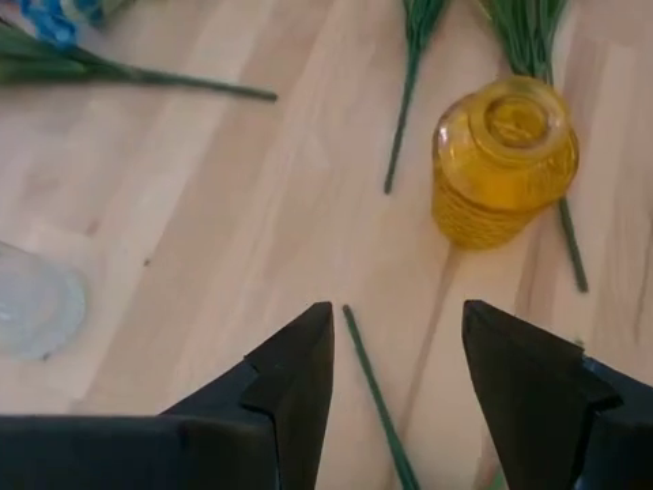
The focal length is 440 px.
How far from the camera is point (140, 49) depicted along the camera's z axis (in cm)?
36.7

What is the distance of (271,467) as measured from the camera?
0.06 meters

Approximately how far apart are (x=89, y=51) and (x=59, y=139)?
0.274 ft

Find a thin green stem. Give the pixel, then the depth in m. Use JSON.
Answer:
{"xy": [376, 395], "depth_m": 0.252}

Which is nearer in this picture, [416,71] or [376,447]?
[376,447]

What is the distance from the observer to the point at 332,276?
0.928 ft

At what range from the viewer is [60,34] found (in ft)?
1.07

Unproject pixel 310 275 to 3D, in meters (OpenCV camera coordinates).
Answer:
(-0.010, 0.020, 0.285)

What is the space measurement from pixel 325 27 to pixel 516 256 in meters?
0.23

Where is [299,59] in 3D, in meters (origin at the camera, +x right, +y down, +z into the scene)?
(-0.020, -0.144, 0.344)

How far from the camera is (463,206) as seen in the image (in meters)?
0.22

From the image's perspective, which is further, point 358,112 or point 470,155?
point 358,112

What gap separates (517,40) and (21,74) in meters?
0.38

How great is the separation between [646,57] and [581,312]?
204 millimetres

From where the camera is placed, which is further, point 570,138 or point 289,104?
point 289,104

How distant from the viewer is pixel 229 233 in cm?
30.2

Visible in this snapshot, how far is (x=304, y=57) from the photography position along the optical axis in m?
0.34

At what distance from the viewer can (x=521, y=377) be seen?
71 millimetres
